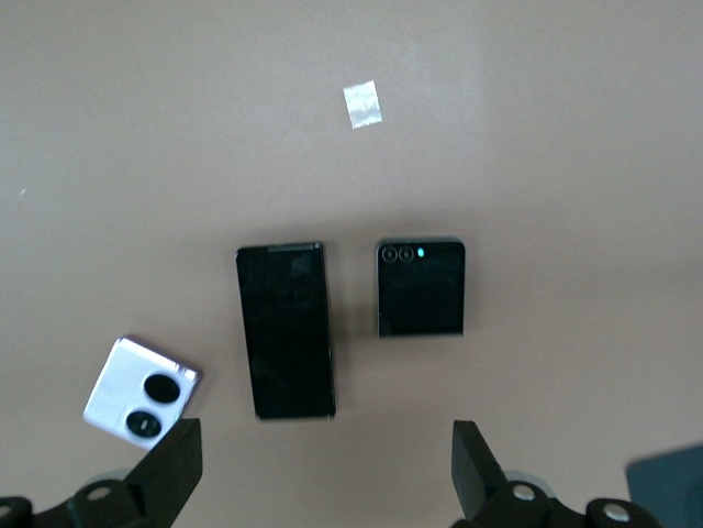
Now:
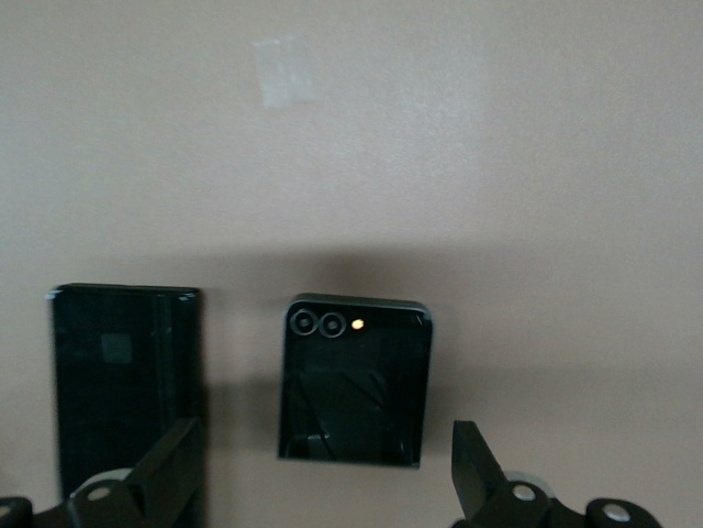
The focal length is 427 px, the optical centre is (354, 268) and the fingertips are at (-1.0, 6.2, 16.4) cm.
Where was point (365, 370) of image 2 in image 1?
[428, 279]
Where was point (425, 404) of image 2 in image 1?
[464, 296]
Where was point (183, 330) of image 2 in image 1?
[316, 267]
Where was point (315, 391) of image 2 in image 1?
[400, 295]
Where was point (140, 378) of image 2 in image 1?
[293, 299]
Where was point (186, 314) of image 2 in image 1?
[316, 256]
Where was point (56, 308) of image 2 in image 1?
[238, 261]
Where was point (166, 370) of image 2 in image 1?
[307, 292]
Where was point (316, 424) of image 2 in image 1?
[402, 312]
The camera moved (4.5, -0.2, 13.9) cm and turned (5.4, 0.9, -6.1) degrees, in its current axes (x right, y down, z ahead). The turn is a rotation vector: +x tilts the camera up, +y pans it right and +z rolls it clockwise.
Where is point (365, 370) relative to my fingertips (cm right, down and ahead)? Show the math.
In image 1: (428, 279)
Lens distortion: small
Corrected for the turn = (428, 279) rotated by (-5.4, -0.9, 6.1) degrees = (418, 327)
Shift in x = 418 − 365 = 53 px
Pixels from centre = 418 − 354 = 64 px
Depth = (focal length × move right − pixels from centre × move ahead) / shift = (427 × 4.5 − 64 × 13.9) / 53 = (1921.5 − 889.6) / 53 = 1031.9 / 53 = 19.5 cm
Right of the camera = (x − centre x) × depth / focal length = (365 − 354) × 19.5 / 427 = 0.5 cm
Down from the camera = (y − centre y) × depth / focal length = (370 − 268) × 19.5 / 427 = 4.7 cm
From the fingertips = (right, down, depth) − fingertips = (0.5, 4.7, 19.5) − (-1.0, 6.2, 16.4) = (1.5, -1.5, 3.1) cm
Would the fingertips close on that exact spot? no
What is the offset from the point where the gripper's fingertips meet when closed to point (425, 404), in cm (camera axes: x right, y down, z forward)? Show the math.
In image 1: (464, 296)
Lens distortion: small
Corrected for the turn = (464, 296) rotated by (-5.4, -0.9, 6.1) degrees = (452, 348)
Shift in y = 348 − 404 = -56 px
Pixels from centre = 348 − 268 = 80 px
Depth = (focal length × move down − pixels from centre × move ahead) / shift = (427 × (-0.2) − 80 × 13.9) / (-56) = (-85.4 − 1112) / (-56) = -1197.4 / (-56) = 21.4 cm
Right of the camera = (x − centre x) × depth / focal length = (425 − 354) × 21.4 / 427 = 3.6 cm
Down from the camera = (y − centre y) × depth / focal length = (404 − 268) × 21.4 / 427 = 6.8 cm
From the fingertips = (right, down, depth) − fingertips = (3.6, 6.8, 21.4) − (-1.0, 6.2, 16.4) = (4.6, 0.6, 5.0) cm
Would the fingertips close on that exact spot? no
